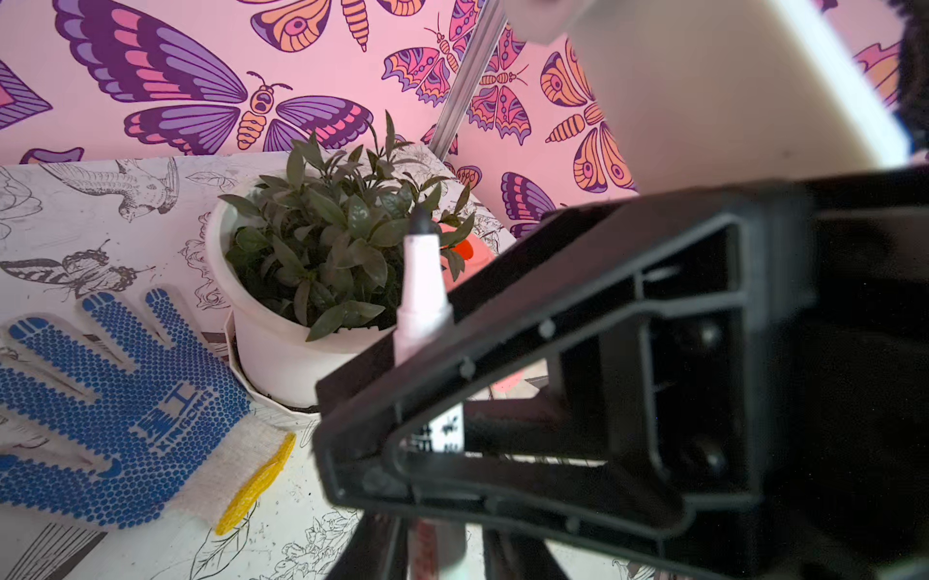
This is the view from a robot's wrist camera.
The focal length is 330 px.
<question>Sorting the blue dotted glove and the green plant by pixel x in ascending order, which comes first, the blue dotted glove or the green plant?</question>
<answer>The blue dotted glove.</answer>
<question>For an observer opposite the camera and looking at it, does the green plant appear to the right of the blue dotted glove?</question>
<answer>No.</answer>
